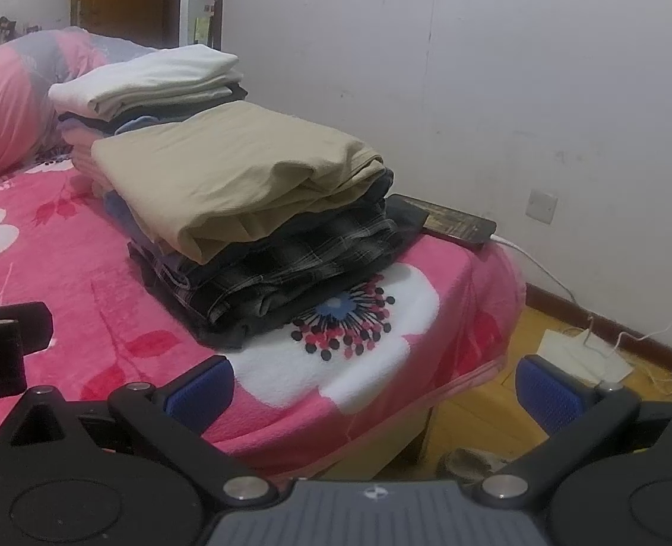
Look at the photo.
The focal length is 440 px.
[request] The point at (526,381) or the point at (468,94), farther from camera?
[reply] the point at (468,94)
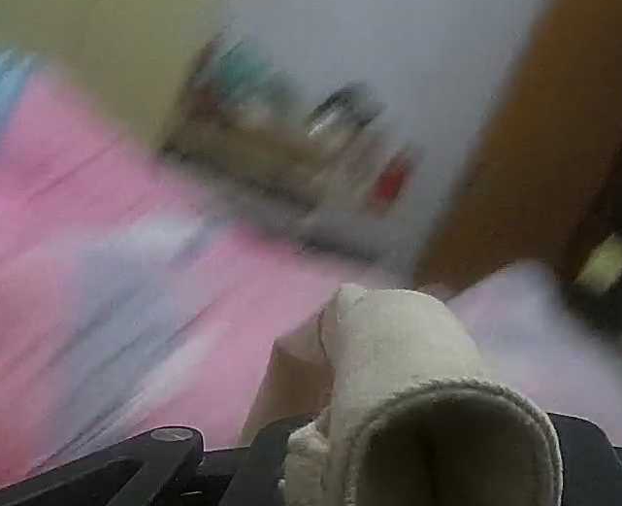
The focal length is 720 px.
[request] The point at (372,153) or the point at (137,67), farther from camera?
[reply] the point at (372,153)
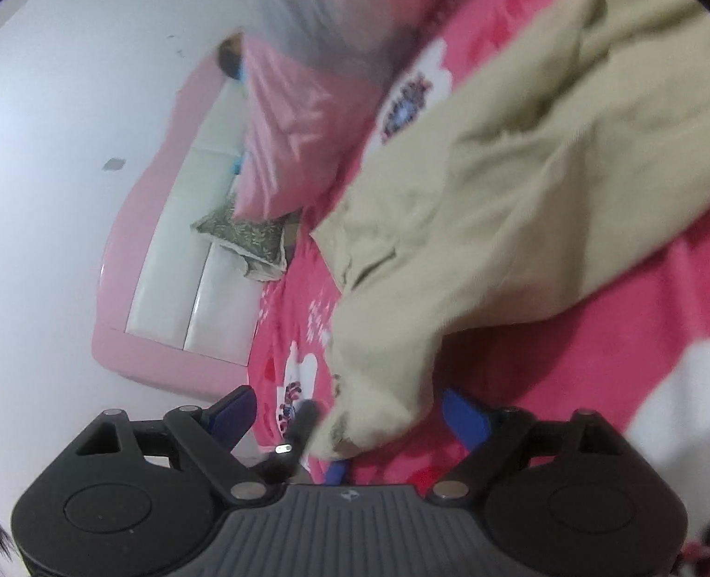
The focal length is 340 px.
[request] The point at (431,541) or the point at (227,34), farther from camera?
[reply] the point at (227,34)
